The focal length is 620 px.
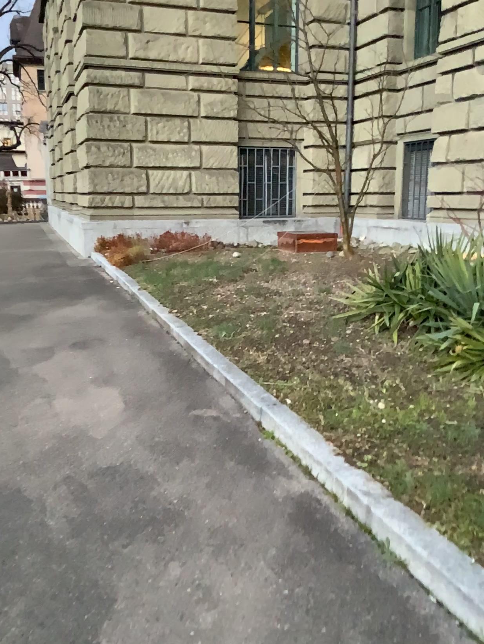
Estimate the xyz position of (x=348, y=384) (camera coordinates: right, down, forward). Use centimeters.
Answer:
(72, 43, 423)

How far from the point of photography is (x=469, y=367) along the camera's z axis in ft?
14.4

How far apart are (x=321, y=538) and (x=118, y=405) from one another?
6.36 feet

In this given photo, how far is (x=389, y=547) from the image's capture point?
2.47m

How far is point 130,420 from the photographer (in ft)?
12.8

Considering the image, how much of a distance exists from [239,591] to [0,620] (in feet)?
2.71

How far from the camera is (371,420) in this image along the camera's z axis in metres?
3.63

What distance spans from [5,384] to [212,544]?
2.58 m

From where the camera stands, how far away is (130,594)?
2291mm

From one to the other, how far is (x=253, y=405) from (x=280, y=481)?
0.85 m

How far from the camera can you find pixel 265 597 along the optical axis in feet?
7.49

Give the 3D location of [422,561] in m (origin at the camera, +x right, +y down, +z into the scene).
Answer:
(0.65, 0.87, 2.30)

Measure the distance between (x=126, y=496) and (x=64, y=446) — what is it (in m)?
0.73

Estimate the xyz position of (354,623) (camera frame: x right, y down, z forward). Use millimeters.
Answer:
(381, 1025, 2155)

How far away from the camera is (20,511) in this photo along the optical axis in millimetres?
2849

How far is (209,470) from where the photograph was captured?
325cm

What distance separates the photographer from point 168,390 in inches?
175
